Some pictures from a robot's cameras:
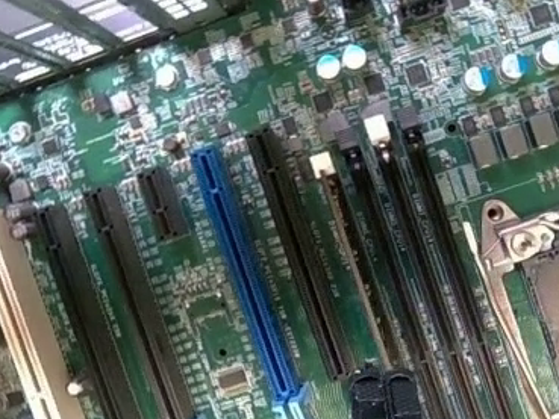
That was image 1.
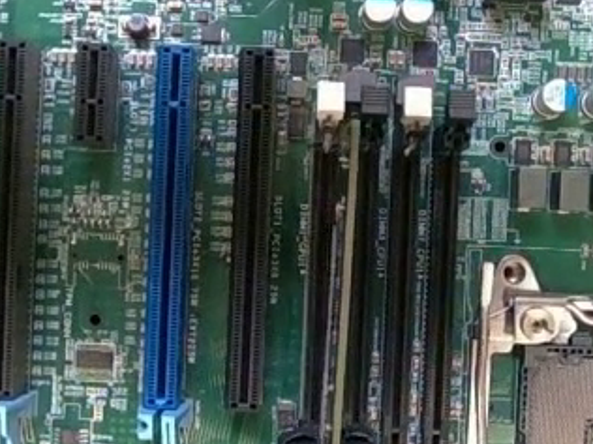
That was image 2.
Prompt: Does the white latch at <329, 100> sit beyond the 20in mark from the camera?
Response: no

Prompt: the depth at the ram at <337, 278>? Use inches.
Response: 7.4

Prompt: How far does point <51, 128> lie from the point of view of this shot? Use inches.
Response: 7.5

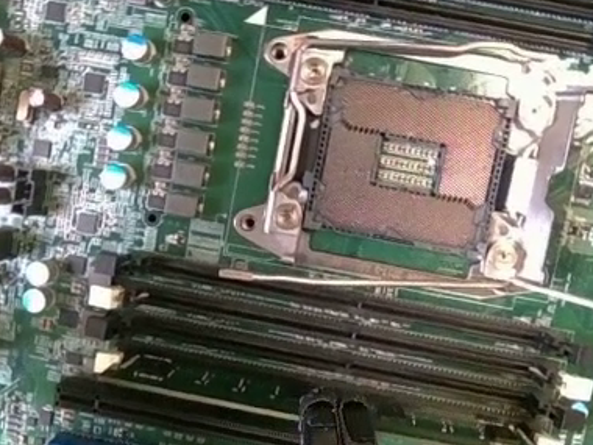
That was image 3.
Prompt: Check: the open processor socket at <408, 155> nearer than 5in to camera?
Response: no

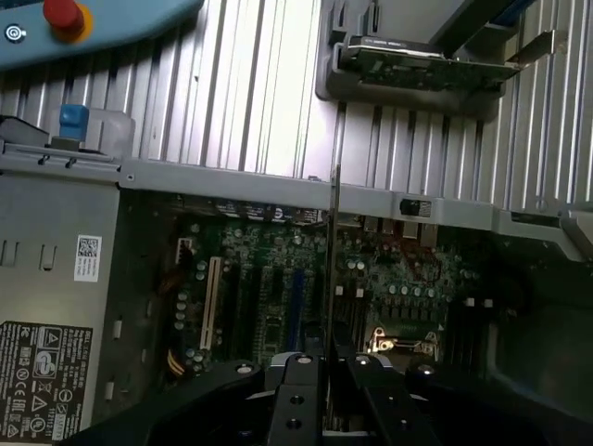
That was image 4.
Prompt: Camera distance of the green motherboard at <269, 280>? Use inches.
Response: 14.2

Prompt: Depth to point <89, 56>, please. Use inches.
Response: 14.3

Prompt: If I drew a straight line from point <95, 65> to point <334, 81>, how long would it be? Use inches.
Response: 9.5

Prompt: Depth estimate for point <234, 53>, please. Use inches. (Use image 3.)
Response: 7.9

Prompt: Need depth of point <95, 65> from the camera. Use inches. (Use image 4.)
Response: 14.3

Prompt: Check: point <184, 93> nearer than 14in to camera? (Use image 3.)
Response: yes

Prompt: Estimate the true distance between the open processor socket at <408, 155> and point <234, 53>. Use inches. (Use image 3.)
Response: 2.5

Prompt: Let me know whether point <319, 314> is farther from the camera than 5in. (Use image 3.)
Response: yes

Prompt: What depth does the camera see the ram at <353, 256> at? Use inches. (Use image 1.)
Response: 8.1

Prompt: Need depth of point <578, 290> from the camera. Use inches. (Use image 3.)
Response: 7.8

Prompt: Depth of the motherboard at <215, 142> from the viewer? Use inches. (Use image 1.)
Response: 8.5

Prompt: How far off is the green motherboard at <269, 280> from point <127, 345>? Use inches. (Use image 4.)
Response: 5.7

